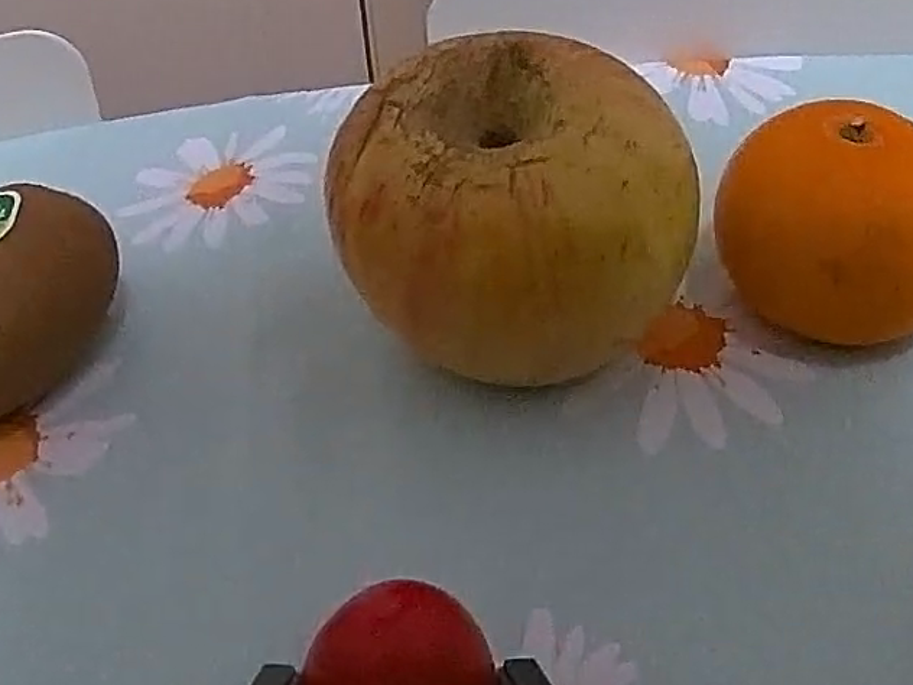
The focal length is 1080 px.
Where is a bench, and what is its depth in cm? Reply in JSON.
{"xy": [185, 561], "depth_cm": 19.9}
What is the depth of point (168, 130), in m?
0.31
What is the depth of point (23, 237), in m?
0.22
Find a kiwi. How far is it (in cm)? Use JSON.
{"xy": [0, 301], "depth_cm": 21.4}
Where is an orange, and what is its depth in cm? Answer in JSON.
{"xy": [842, 239], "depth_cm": 20.1}
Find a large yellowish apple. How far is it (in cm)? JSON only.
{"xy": [513, 210], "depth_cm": 18.2}
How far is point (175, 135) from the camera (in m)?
0.31
